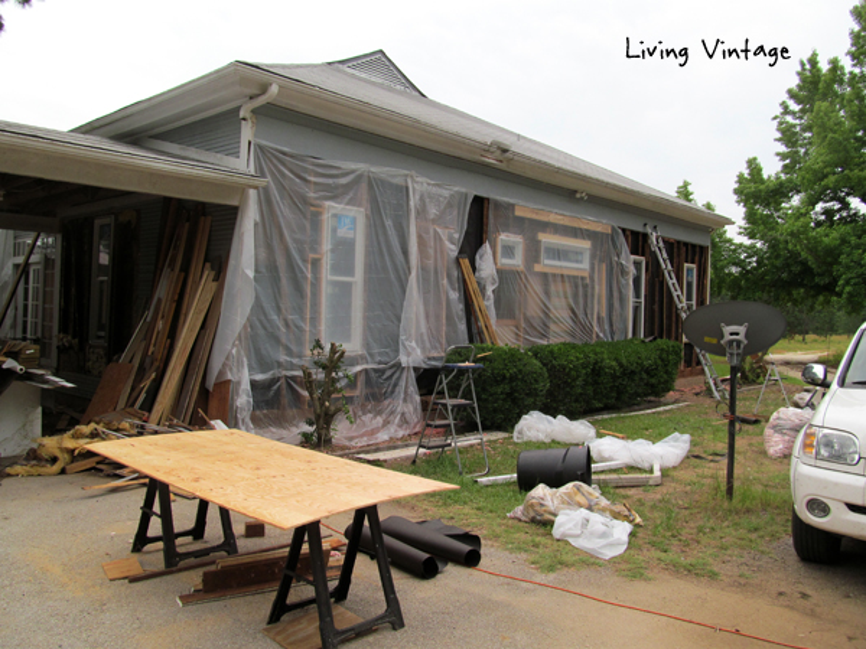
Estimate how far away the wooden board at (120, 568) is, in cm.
392.4
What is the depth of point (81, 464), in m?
6.152
